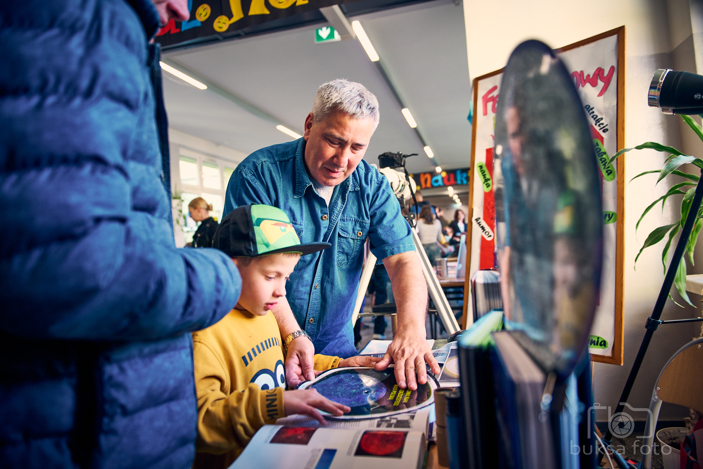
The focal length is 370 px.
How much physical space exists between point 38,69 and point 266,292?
58cm

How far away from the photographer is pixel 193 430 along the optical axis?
17.9 inches

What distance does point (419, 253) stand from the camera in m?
1.95

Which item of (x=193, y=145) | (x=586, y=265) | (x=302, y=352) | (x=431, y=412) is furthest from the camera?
(x=193, y=145)

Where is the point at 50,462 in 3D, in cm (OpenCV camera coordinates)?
(-31, 23, 38)

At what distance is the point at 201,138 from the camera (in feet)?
27.4

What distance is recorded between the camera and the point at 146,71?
16.9 inches

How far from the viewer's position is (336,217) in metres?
1.28

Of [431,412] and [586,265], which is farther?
[431,412]

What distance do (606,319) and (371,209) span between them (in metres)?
1.07

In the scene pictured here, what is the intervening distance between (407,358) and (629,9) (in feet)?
7.77

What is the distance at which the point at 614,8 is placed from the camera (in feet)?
6.72

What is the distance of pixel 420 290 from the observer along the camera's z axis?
4.02ft

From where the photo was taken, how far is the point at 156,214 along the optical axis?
1.39 feet

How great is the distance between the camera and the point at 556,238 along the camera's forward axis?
27cm

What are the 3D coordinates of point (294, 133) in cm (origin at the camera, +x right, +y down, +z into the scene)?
(-126, -223, 819)

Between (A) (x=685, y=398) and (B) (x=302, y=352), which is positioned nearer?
(B) (x=302, y=352)

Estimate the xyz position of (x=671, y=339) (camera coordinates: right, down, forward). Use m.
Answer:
(1.72, 0.56, 1.99)

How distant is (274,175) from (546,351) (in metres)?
1.08

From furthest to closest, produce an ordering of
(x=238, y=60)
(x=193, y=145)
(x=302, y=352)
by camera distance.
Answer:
(x=193, y=145), (x=238, y=60), (x=302, y=352)

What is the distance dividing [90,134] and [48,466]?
33cm

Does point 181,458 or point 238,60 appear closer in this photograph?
point 181,458

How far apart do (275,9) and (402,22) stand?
2099 mm
